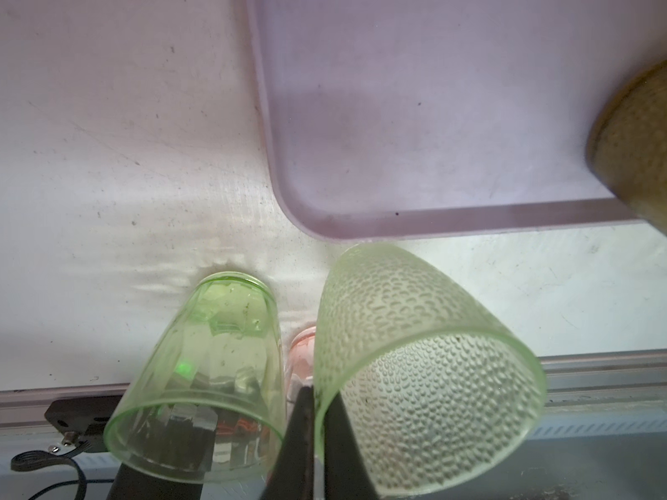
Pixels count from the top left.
**For this image, is the camera closer to the spot at pixel (515,201) or not, when compared with the spot at pixel (10,52)? Write 1 for yes and 0 for no.**
0

**Is the spot at pixel (641,138) nearer than 17 centimetres to the camera or not? Write 1 for yes and 0 for no.**
1

**What's the camera depth reading for the spot at pixel (253,299)? (in centimetres)**
15.0 centimetres

**The spot at pixel (471,208) vs the spot at pixel (621,468): is the first one farther from the camera? Write 1 for yes and 0 for no.**
0

**What depth would a depth sensor at the camera report for the spot at pixel (246,181)? (in centimetres)**
13.4 centimetres

